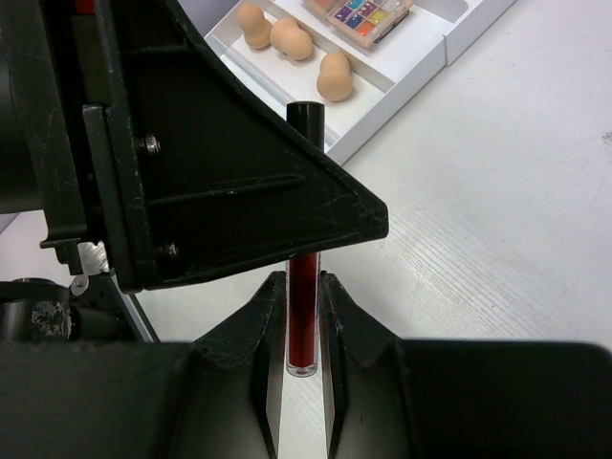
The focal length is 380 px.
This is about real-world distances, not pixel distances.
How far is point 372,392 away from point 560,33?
0.434m

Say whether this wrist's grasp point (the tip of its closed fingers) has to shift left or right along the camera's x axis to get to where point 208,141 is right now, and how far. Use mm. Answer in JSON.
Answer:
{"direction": "left", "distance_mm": 27}

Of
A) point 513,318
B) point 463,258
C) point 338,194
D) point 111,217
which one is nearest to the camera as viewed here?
point 111,217

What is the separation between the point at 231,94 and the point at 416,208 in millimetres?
277

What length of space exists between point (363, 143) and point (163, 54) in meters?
0.310

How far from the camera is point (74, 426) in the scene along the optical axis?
0.030 metres

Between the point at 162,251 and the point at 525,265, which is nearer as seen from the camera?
the point at 162,251

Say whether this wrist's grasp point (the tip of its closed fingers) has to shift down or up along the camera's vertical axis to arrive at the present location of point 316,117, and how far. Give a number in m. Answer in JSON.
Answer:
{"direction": "up", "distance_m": 0.058}

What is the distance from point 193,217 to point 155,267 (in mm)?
19

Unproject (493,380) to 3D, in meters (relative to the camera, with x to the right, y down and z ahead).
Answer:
(0.016, 0.013, 0.031)

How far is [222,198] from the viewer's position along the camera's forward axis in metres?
0.112

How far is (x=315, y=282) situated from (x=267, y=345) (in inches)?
2.31

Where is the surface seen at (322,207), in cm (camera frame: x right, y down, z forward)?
(0.6, -0.6, 12.2)

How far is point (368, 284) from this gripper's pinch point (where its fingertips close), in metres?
0.208

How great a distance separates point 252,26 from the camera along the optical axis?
1.490ft

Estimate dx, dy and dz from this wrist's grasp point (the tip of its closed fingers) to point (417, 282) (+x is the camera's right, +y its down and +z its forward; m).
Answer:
(0.101, 0.027, 0.181)

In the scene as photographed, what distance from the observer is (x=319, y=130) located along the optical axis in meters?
0.129

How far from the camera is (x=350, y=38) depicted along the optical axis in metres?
0.421

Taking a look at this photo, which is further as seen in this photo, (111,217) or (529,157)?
(529,157)

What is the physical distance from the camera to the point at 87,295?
0.455 metres

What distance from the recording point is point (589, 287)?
282 millimetres

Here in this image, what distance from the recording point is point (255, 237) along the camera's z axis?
118 mm

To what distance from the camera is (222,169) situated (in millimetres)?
111

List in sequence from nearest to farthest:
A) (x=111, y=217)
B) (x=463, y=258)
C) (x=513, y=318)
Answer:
1. (x=111, y=217)
2. (x=513, y=318)
3. (x=463, y=258)

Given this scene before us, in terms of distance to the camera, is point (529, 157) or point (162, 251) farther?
point (529, 157)

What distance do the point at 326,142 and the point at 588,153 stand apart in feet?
0.769

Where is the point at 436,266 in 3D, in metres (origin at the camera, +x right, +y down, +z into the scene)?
(0.117, 0.033, 0.328)
